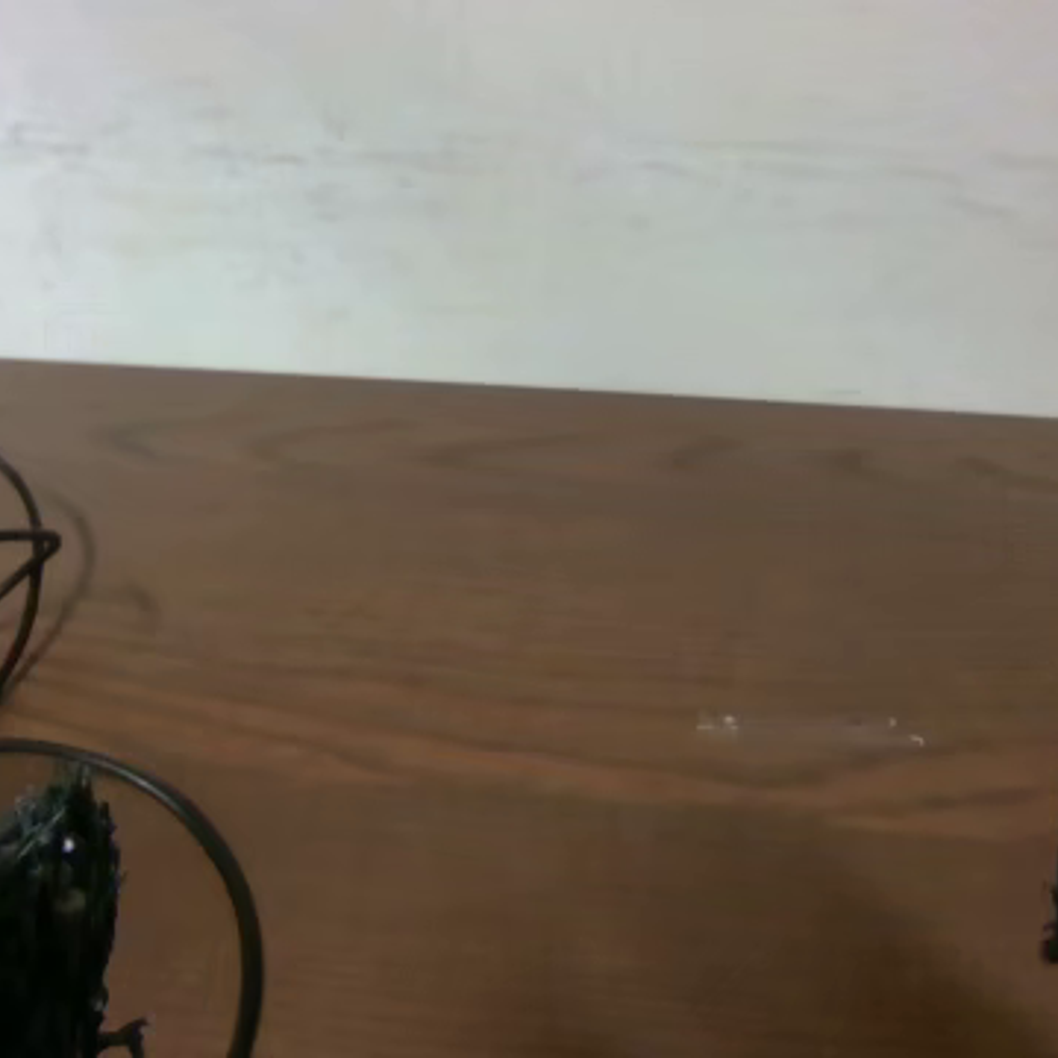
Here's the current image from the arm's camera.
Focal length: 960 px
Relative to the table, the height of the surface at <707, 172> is 13.6 centimeters.
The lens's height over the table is 25.0 centimeters.
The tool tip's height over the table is 17.0 centimeters.
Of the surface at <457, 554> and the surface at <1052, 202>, the surface at <1052, 202> is higher.
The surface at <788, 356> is 2.8 centimeters above the table.
